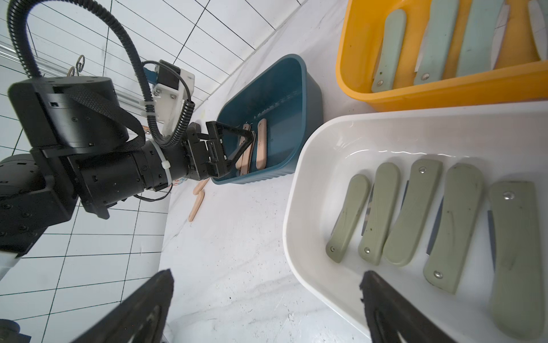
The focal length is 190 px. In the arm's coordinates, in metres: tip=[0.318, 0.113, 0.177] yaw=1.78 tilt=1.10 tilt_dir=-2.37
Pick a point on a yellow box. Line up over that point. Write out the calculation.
Yellow box: at (444, 89)
Where the gripper would land: (379, 268)
Error right in the picture ≈ 0.087 m
Error up in the picture ≈ 0.118 m
Picture right, in the arm's axes = (cos(yaw), sin(yaw)) = (cos(1.78), sin(1.78)) = (-0.208, 0.978)
Picture up, in the arm's axes = (-sin(yaw), cos(yaw)) = (-0.978, -0.208)
Move = error right × picture right + error up × picture up = 0.087 × (-0.208, 0.978) + 0.118 × (-0.978, -0.208) = (-0.133, 0.061) m
New position = tip + move = (0.318, 0.113) + (-0.133, 0.061) = (0.185, 0.174) m
Distance to move = √((-0.133)² + 0.061²) = 0.146 m
Lined up before moving (within 0.02 m)? 0.146 ≥ 0.02, so no
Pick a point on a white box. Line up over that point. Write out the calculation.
White box: at (298, 190)
Where the gripper would land: (379, 268)
Error right in the picture ≈ -0.054 m
Error up in the picture ≈ 0.078 m
Picture right, in the arm's axes = (cos(yaw), sin(yaw)) = (cos(1.78), sin(1.78)) = (-0.208, 0.978)
Picture up, in the arm's axes = (-sin(yaw), cos(yaw)) = (-0.978, -0.208)
Move = error right × picture right + error up × picture up = -0.054 × (-0.208, 0.978) + 0.078 × (-0.978, -0.208) = (-0.065, -0.069) m
New position = tip + move = (0.318, 0.113) + (-0.065, -0.069) = (0.253, 0.044) m
Distance to move = √((-0.065)² + (-0.069)²) = 0.095 m
Lined up before moving (within 0.02 m)? 0.095 ≥ 0.02, so no
